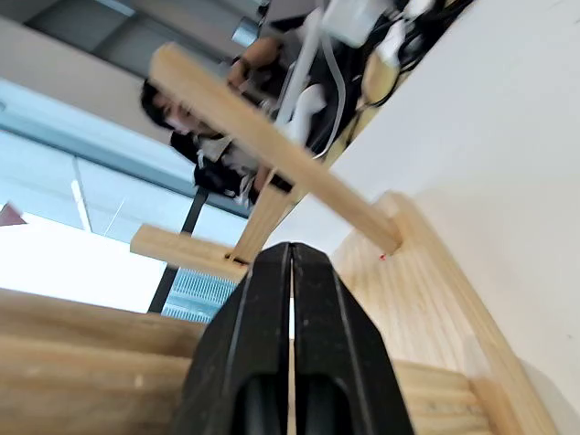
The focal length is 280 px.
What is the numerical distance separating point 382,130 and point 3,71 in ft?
6.16

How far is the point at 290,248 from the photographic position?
0.09 metres

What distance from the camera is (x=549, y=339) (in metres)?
0.12

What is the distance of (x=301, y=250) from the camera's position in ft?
0.28

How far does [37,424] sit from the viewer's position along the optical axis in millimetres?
64

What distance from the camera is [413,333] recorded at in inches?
6.98

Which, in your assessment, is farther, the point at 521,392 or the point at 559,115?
the point at 559,115

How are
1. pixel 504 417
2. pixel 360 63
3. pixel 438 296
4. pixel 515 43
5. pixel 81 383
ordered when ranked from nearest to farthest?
pixel 81 383 < pixel 504 417 < pixel 438 296 < pixel 515 43 < pixel 360 63

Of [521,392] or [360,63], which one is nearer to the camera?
[521,392]

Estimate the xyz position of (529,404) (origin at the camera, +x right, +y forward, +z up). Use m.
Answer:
(0.103, 0.113, -0.081)

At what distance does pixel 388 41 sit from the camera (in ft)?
1.39

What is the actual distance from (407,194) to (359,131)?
8.55 inches

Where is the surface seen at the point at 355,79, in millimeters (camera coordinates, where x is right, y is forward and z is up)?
(118, 516, 247)

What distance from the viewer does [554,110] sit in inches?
7.23

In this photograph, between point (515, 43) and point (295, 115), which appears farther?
point (295, 115)

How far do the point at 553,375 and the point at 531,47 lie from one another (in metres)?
0.23

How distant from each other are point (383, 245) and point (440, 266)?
0.05 metres

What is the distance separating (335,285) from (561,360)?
0.388ft

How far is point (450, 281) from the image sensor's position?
170 millimetres

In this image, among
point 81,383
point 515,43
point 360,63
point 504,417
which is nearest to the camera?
point 81,383

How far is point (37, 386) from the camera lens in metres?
0.07

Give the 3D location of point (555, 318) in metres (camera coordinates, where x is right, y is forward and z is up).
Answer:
(0.118, 0.119, -0.045)

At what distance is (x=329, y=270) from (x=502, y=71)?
0.27 metres
